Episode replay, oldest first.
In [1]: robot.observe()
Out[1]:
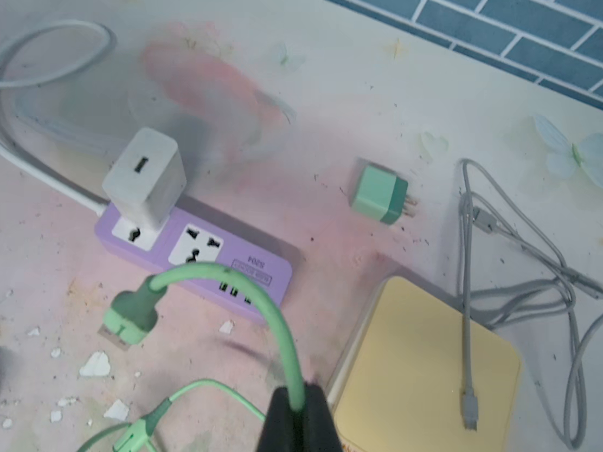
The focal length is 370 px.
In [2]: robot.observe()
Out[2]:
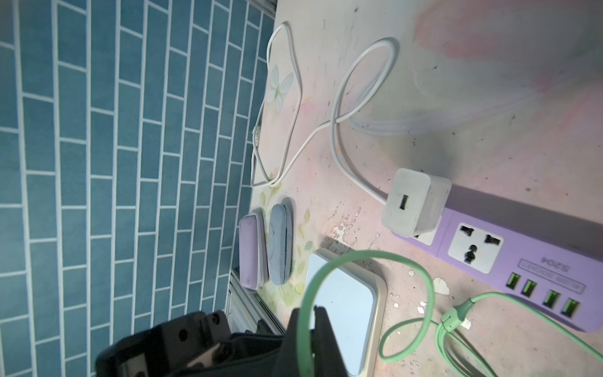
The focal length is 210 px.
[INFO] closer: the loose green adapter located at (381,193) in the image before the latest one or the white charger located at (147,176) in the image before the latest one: the white charger
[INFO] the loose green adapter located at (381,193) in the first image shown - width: 5.7 centimeters
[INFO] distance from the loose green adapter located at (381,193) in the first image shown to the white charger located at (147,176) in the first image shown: 21.8 centimeters
